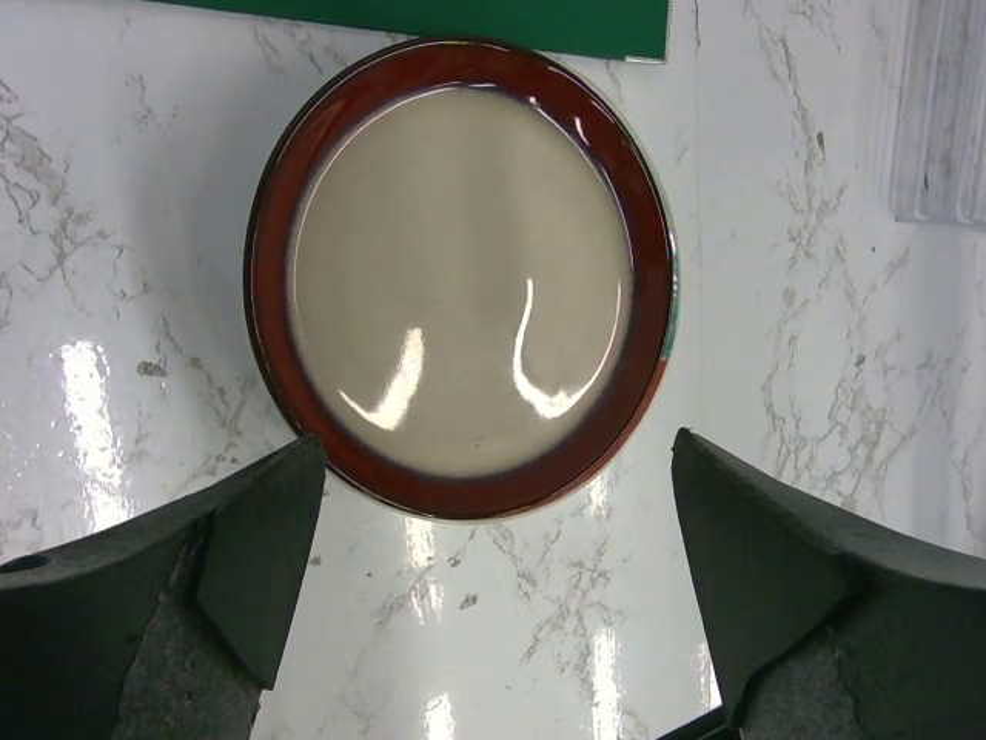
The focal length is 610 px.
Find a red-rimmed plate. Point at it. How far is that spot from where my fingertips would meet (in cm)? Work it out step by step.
Where the fingertips would meet: at (494, 448), depth ≈ 14.9 cm
Red-rimmed plate: at (464, 281), depth ≈ 26.7 cm
Ahead = object depth − fingertip depth = 26.7 − 14.9 = 11.8 cm
Right of the fingertips ≈ -1.5 cm
Down from the fingertips ≈ -5.9 cm
Total distance = √(ahead² + right² + down²) = √(11.8² + (-1.5)² + (-5.9)²) = 13.3 cm
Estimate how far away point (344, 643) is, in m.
0.29
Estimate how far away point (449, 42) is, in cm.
22.6
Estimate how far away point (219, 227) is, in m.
0.24
